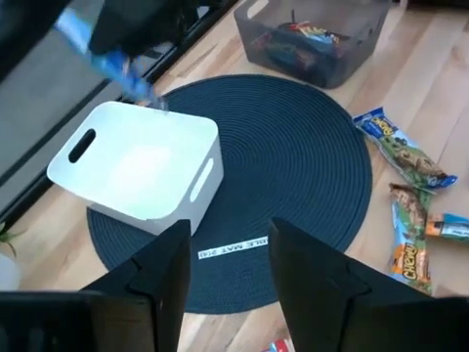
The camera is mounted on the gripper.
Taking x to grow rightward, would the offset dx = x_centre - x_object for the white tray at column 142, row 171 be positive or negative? positive
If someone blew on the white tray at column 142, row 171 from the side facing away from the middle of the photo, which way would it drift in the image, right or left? right
